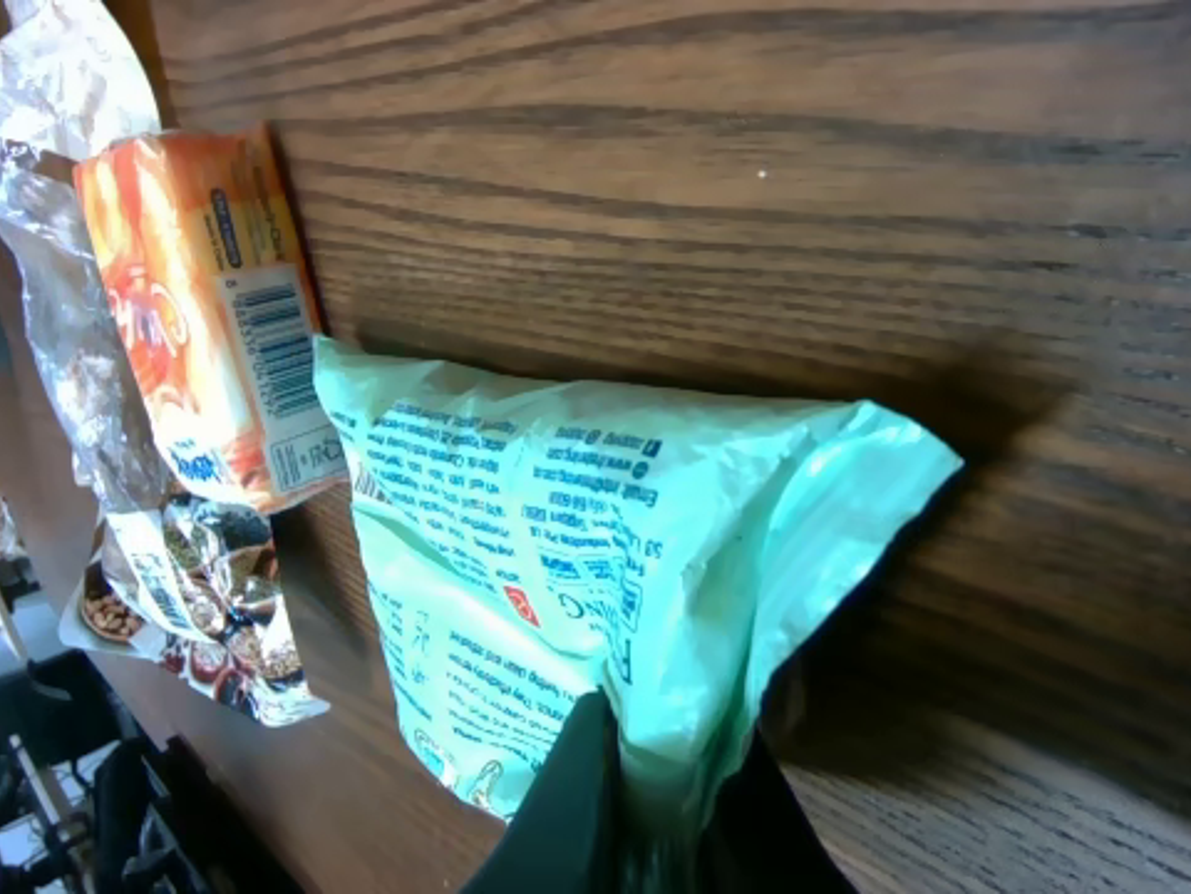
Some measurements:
Question: What is the real-world size of the packet at x=182, y=194 at its longest?
Answer: 7.4 cm

Question: How far away does the packet at x=182, y=194 sit from the point where this was shot?
Answer: 14.5 cm

